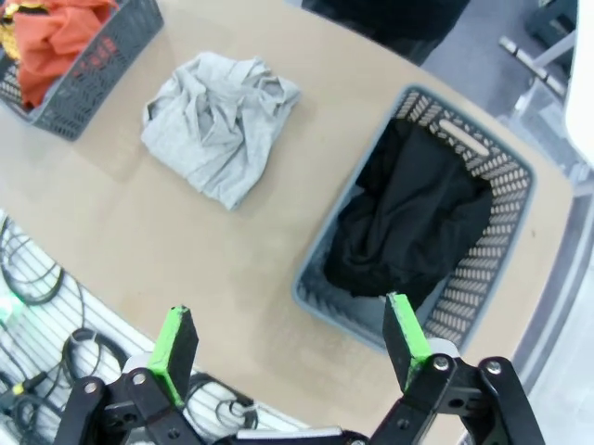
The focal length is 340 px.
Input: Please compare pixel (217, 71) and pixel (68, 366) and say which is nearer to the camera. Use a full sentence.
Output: Checking pixel (217, 71) against pixel (68, 366), the one with less depth is pixel (217, 71).
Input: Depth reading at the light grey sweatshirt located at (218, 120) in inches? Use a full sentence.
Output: From the lens, the light grey sweatshirt located at (218, 120) is about 16.9 inches away.
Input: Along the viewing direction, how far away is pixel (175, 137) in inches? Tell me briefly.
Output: The scene depth at pixel (175, 137) is 17.6 inches.
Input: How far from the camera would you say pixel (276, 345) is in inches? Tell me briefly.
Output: Along the camera's viewing axis, pixel (276, 345) is 18.7 inches out.
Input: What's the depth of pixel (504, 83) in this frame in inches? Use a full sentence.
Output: Relative to the camera, pixel (504, 83) sits at a depth of 56.6 inches.
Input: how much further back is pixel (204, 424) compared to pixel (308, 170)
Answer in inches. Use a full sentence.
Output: Along the viewing axis, pixel (204, 424) lies beyond pixel (308, 170) by 4.2 inches.
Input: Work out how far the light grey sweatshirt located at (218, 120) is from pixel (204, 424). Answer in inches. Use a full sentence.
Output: Taking depth into account, the light grey sweatshirt located at (218, 120) and pixel (204, 424) are 22.6 inches apart.
